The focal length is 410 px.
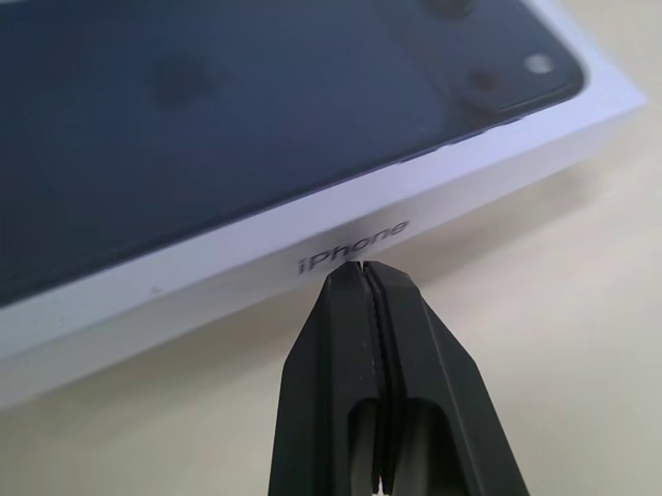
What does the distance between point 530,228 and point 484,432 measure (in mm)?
108

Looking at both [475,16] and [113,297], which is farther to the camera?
[475,16]

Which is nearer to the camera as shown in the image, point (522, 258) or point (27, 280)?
point (27, 280)

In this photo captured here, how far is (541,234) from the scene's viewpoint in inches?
5.75

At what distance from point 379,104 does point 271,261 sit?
0.04 m

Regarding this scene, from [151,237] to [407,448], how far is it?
0.06m

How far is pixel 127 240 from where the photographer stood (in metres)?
0.08

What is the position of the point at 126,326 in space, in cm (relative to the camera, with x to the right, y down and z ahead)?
(-3.9, 1.6, 8.0)

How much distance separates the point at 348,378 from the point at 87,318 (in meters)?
0.05

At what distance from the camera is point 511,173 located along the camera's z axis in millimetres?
104

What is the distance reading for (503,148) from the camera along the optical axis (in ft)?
0.32

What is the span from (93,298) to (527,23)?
13.0 cm

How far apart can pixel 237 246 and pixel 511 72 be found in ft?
0.28

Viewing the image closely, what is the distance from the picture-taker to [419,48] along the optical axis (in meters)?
0.10

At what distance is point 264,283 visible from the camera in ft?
0.30

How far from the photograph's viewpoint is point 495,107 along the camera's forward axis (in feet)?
0.33

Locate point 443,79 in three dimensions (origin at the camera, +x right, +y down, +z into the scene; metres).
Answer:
(0.029, -0.042, 0.102)

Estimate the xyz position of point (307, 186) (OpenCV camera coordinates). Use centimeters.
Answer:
(-0.4, -1.3, 8.7)

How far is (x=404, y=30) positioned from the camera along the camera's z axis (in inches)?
4.21

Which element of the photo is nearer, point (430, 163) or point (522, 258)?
point (430, 163)

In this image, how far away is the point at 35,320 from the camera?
0.07 metres
